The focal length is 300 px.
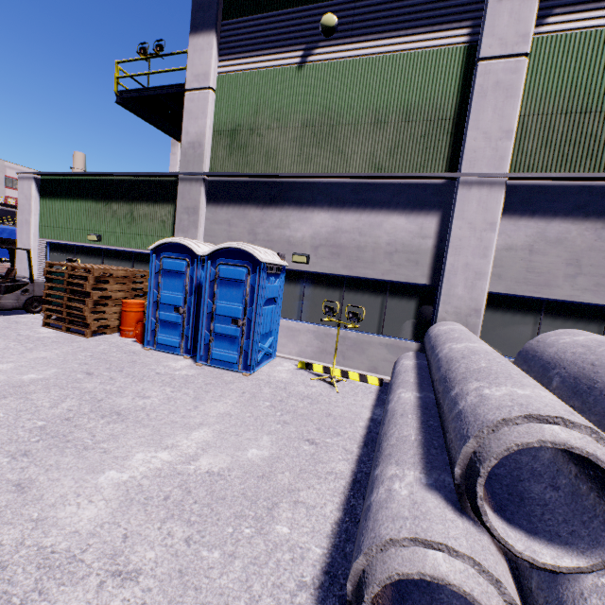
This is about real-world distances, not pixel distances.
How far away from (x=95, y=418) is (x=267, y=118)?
8379mm

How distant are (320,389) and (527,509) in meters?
4.47

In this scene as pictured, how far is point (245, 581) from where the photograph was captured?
7.89 feet

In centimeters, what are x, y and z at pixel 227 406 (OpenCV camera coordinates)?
(-132, 183, 531)

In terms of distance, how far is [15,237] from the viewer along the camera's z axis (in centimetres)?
1880

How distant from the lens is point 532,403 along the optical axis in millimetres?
2154

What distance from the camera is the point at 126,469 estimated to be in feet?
11.5

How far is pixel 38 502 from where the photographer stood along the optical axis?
9.56ft

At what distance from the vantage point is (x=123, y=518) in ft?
9.34

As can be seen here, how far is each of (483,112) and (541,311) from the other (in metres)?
4.61

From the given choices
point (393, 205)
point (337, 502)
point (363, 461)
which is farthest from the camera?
point (393, 205)

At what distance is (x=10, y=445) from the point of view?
12.0 ft

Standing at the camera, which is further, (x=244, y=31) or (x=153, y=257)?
(x=244, y=31)

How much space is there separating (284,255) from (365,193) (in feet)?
8.72

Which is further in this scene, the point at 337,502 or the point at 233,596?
the point at 337,502

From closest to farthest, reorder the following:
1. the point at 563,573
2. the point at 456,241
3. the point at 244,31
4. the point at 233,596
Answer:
1. the point at 563,573
2. the point at 233,596
3. the point at 456,241
4. the point at 244,31

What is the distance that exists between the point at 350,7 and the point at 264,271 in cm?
722

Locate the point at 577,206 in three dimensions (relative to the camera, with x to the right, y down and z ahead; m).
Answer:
(5.82, -2.03, 6.41)

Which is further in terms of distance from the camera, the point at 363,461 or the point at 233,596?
the point at 363,461

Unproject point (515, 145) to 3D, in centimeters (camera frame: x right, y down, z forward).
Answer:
(473, -349, 671)

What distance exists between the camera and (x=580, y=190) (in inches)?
251

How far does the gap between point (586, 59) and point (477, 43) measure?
2.16 m

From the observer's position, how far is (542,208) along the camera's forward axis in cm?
661
